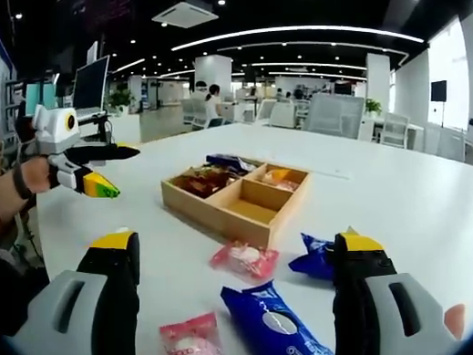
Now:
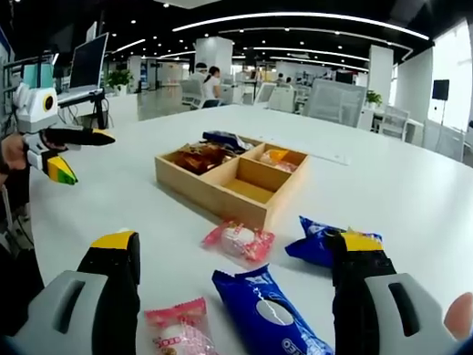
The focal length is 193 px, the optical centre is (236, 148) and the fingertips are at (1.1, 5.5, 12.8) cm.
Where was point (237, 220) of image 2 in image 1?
[242, 240]
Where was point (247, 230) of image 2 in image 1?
[252, 249]
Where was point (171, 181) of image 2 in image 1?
[178, 204]
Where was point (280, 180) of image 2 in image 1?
[282, 199]
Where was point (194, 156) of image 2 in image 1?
[199, 180]
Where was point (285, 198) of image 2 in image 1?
[287, 216]
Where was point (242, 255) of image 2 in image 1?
[248, 272]
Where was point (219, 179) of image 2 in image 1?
[223, 201]
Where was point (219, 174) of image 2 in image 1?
[223, 197]
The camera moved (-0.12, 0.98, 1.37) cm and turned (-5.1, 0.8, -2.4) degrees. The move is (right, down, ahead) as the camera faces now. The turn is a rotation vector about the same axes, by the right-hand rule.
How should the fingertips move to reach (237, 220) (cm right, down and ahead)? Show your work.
Match in image 1: (242, 240)
Lens distortion: small
Without the rotation = (242, 240) rotated by (5.1, -0.8, 2.4) degrees = (236, 220)
Shift in x = 236 - 237 = -1 px, too small to triangulate
Depth by eye ≈ 22.5 cm
Right of the camera ≈ 0.1 cm
Down from the camera ≈ 8.8 cm
Offset = (right, down, depth) - fingertips = (0.1, 8.8, 22.5) - (1.1, 5.5, 12.8) = (-1.0, 3.3, 9.7) cm
Between the fingers? no
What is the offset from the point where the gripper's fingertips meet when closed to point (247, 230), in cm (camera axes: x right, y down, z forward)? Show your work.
Match in image 1: (252, 249)
Lens distortion: too large to triangulate
Depth by eye ≈ 20.0 cm
Right of the camera ≈ 1.1 cm
Down from the camera ≈ 9.1 cm
Offset = (right, down, depth) - fingertips = (1.1, 9.1, 20.0) - (1.1, 5.5, 12.8) = (0.0, 3.6, 7.2) cm
Between the fingers? no
